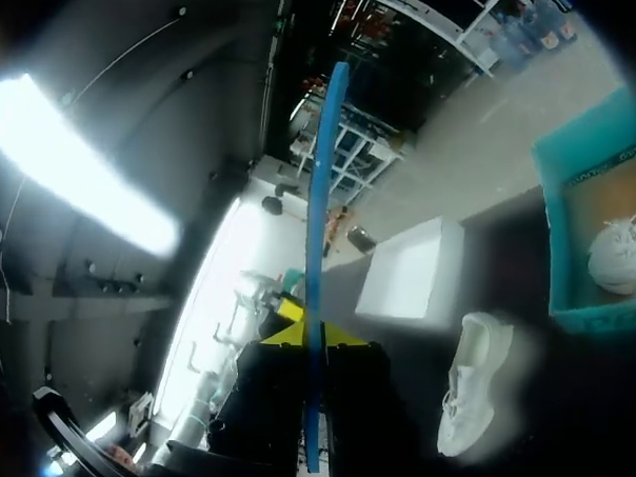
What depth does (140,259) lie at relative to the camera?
2950 mm

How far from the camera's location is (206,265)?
168.22 inches

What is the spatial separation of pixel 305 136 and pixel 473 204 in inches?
142.48

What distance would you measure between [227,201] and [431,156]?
428.5 cm

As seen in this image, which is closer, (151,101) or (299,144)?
(151,101)

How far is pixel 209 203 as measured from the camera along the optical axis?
15.322 ft

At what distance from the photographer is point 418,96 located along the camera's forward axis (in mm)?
3496

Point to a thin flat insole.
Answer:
[328, 176]

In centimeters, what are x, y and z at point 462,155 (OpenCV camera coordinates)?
(149.2, -86.1, 182.2)

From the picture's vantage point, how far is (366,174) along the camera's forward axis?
4443 mm

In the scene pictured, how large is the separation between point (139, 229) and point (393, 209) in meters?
3.895

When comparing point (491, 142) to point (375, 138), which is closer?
point (491, 142)

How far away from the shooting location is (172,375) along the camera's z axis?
10.711 feet

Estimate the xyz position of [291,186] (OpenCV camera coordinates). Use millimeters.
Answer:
(-648, -1244, 5245)

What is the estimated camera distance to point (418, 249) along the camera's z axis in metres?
0.728

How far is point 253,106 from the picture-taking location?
3629mm

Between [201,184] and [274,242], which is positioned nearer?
[201,184]

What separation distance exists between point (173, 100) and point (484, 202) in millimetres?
3600
